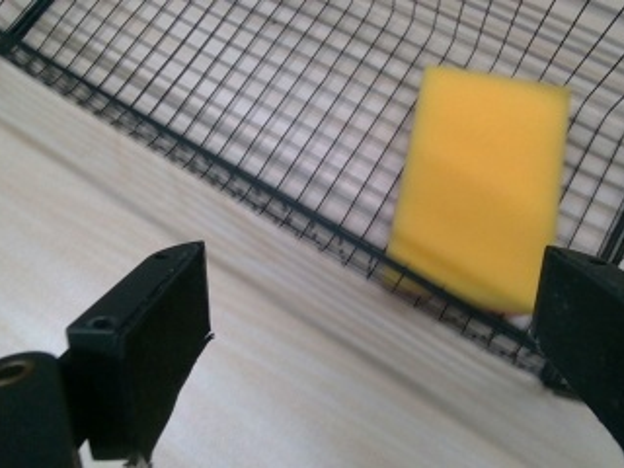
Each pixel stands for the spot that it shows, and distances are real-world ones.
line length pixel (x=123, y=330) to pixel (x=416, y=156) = 160 millimetres
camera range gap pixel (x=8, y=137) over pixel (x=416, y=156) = 63 millimetres
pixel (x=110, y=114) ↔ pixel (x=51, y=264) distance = 92 millimetres
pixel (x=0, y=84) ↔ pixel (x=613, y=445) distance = 386 millimetres
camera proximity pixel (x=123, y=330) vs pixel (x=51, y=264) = Pixel (x=123, y=330)
